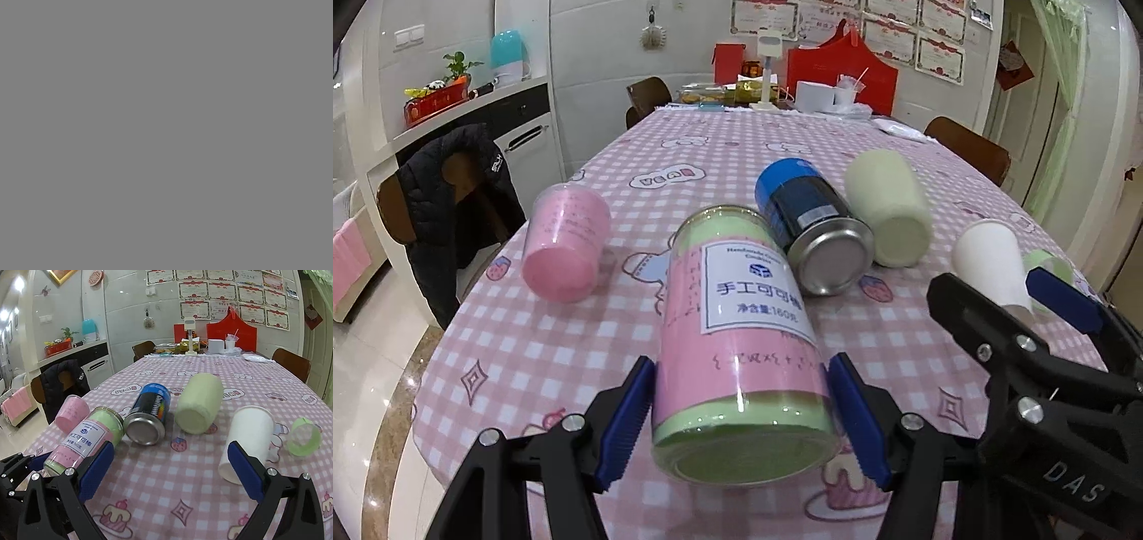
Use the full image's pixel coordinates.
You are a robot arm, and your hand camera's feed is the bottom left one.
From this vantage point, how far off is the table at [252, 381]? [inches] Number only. 16.3
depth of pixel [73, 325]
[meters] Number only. 1.174
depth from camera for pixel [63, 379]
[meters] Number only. 0.818
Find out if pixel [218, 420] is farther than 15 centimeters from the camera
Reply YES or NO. YES
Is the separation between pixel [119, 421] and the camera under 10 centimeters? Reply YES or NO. NO
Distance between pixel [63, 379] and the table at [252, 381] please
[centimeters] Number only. 110.7
